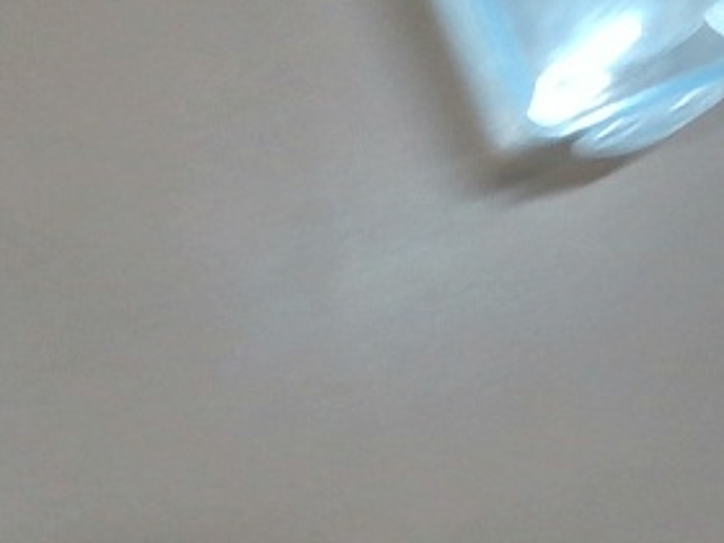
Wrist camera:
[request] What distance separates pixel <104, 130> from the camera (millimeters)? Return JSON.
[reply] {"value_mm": 529}
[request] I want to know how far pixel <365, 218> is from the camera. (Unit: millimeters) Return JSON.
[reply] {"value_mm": 540}
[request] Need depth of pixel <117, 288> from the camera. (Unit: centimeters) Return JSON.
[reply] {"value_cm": 52.0}
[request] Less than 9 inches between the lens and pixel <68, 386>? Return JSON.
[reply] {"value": false}
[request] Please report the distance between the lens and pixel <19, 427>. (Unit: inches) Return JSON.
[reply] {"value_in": 19.9}
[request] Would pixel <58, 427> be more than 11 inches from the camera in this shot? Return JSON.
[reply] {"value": true}
